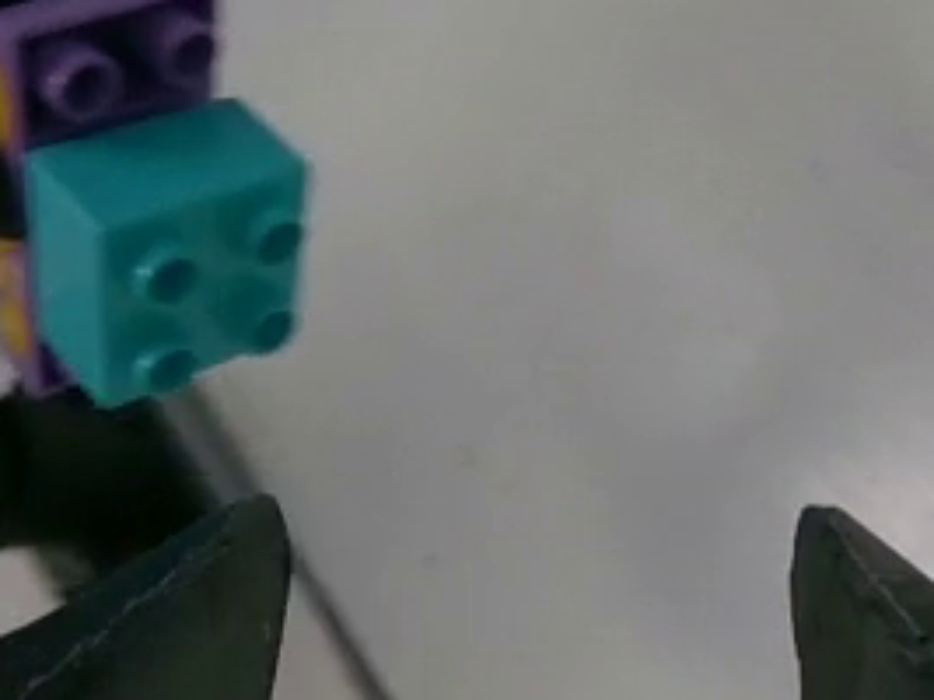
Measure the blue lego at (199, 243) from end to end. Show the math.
True size: about 3.9 cm
Edges: (34, 288), (304, 216)
Apparent size = sqrt((304 - 34)^2 + (288 - 216)^2) = 279 px
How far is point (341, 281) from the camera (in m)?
0.545
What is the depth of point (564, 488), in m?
0.461
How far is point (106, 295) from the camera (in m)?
0.176
